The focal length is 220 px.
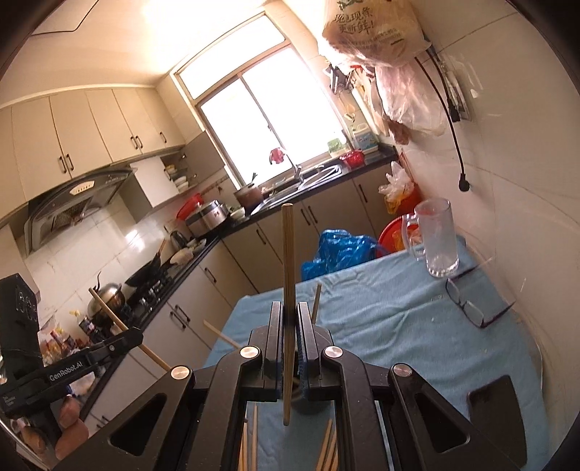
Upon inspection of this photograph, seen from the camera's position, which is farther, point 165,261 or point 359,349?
point 165,261

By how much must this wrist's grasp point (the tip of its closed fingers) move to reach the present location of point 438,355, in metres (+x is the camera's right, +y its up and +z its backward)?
(0.245, -0.132, -0.136)

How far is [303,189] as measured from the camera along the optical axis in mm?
1525

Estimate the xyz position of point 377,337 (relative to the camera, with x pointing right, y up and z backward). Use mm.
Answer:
(173, -163, -369)

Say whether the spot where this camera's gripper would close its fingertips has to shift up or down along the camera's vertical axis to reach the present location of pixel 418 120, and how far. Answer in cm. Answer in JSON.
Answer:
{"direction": "up", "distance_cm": 38.6}

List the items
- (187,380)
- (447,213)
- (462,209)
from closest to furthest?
(187,380) → (447,213) → (462,209)

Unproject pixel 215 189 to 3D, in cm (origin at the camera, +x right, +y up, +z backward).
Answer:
(-71.1, 61.2, -211.0)

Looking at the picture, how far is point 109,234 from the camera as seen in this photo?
51.99 inches

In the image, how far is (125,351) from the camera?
150 millimetres

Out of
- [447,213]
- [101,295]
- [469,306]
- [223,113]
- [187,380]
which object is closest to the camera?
[187,380]

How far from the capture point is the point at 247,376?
0.070 m

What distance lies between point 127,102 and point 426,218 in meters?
2.269

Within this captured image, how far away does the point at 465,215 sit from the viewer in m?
0.559

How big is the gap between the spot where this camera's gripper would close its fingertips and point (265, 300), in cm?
57.0

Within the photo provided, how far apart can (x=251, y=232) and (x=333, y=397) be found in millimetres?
1630

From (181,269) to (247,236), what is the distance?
0.559 m

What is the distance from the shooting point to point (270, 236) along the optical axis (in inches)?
64.85

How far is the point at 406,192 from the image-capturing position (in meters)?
1.036

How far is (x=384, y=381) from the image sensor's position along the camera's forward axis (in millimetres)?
63

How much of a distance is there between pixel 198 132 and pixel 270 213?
3.969 feet

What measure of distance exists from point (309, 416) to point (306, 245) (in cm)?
136.7

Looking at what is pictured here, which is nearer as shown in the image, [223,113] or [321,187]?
[321,187]

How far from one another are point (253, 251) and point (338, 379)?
5.553ft

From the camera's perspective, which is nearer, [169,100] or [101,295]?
[101,295]

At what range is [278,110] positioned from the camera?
172.9cm

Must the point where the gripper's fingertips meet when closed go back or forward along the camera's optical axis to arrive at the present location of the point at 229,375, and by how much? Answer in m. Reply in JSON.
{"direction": "back", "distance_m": 0.064}

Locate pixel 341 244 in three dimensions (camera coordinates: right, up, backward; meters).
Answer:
(0.228, 0.025, -0.897)
